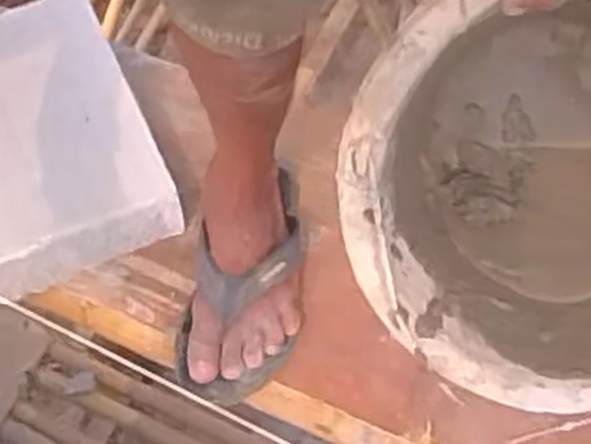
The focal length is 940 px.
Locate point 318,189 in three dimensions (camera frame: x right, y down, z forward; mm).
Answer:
(23, -33, 945)

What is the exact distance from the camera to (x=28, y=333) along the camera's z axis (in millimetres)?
2534

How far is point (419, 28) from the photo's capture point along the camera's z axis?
49.5 centimetres

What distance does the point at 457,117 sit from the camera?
26.11 inches

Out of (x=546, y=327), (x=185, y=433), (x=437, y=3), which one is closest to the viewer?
(x=437, y=3)

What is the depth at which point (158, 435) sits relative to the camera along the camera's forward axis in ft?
8.130

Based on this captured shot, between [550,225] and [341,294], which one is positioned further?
[341,294]

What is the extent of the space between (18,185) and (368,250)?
46.2 cm

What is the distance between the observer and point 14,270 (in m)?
0.872

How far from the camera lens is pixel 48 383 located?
98.66 inches

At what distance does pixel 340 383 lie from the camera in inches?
34.42

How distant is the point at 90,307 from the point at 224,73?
28.4 cm

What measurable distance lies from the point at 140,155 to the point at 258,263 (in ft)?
0.508

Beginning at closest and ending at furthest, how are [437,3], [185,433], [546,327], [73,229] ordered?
[437,3] → [546,327] → [73,229] → [185,433]

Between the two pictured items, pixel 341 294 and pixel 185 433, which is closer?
pixel 341 294

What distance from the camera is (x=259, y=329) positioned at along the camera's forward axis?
0.854m

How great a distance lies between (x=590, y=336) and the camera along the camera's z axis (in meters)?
0.565

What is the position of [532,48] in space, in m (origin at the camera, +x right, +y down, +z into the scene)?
(0.162, -0.119, 0.649)

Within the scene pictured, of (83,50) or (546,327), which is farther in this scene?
(83,50)

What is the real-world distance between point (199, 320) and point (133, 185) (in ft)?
0.460

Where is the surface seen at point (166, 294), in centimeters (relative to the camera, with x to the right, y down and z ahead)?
(-12.7, 7.1, 91.7)

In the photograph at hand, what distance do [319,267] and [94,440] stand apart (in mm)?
1720

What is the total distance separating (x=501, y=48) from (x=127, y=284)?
0.444 metres
